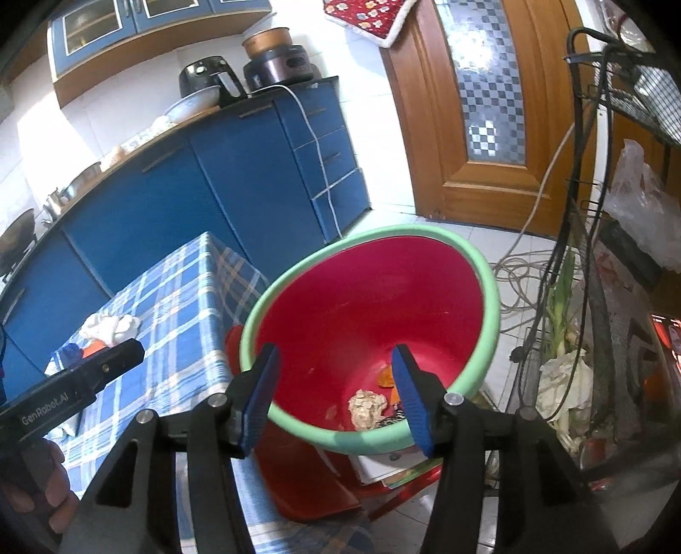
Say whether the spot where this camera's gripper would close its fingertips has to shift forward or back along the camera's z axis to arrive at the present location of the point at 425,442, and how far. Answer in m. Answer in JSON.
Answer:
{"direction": "back", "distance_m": 0.063}

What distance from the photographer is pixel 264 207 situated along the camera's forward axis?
3.068 ft

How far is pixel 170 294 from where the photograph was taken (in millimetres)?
321

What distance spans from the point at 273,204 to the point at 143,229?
0.507 metres

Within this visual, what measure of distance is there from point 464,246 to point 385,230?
108 mm

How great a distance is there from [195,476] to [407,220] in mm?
1360

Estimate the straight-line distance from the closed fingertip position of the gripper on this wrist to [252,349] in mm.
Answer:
147

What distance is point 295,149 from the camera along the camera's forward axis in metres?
0.963

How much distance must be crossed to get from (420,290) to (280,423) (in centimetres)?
23.9

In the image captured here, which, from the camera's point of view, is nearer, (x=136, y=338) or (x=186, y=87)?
(x=136, y=338)

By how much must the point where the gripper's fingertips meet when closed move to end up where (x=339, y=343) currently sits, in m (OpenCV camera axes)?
(0.001, 0.058, 0.264)

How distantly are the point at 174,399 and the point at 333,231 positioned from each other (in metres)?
1.152

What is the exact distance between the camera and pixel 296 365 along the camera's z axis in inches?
12.66

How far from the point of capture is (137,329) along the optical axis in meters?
0.278

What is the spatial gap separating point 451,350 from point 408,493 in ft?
0.869

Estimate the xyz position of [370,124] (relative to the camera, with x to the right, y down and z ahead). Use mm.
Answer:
(161, -759, 1092)

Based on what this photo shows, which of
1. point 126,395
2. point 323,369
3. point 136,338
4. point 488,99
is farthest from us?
point 488,99

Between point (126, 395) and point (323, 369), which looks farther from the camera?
point (323, 369)

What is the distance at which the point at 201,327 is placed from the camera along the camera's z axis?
243mm

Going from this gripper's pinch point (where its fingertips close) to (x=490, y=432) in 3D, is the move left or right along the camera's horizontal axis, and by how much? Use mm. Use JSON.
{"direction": "right", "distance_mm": 46}

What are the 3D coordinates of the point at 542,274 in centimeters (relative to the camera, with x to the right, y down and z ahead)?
(80.4, -3.1, 79.8)

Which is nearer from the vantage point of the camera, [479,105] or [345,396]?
[345,396]

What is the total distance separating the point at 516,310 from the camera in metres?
0.742

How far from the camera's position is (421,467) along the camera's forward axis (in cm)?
31.5

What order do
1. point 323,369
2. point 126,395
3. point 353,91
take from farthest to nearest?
point 353,91 > point 323,369 > point 126,395

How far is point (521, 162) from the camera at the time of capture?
777mm

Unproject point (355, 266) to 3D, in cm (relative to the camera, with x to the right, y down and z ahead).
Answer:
(2.3, -2.0, 34.1)
